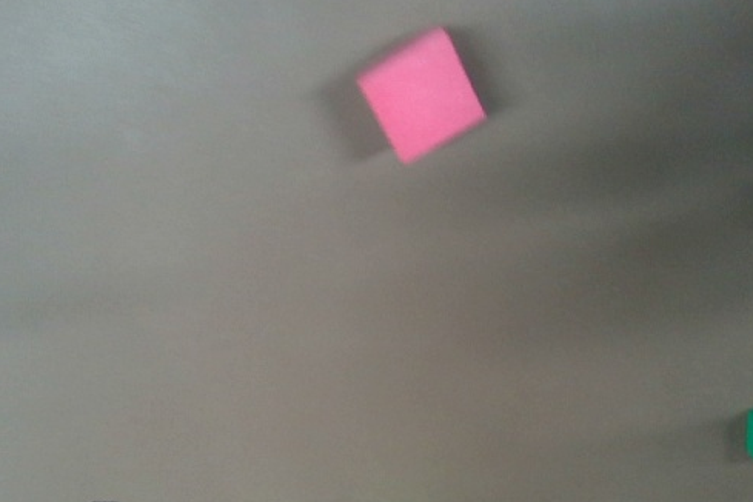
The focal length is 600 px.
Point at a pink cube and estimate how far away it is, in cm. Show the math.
Location: (419, 94)
Edge pixels: (398, 51), (447, 140)
Apparent span = sqrt((447 - 398)^2 + (140 - 51)^2) = 102 px
Actual span ≈ 6.2 cm
Distance from the camera = focal length * actual span / apparent span = 600 * 6.2 / 102 = 36.5 cm
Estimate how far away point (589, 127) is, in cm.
43.2
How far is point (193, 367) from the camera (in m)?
0.532
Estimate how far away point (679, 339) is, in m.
0.510
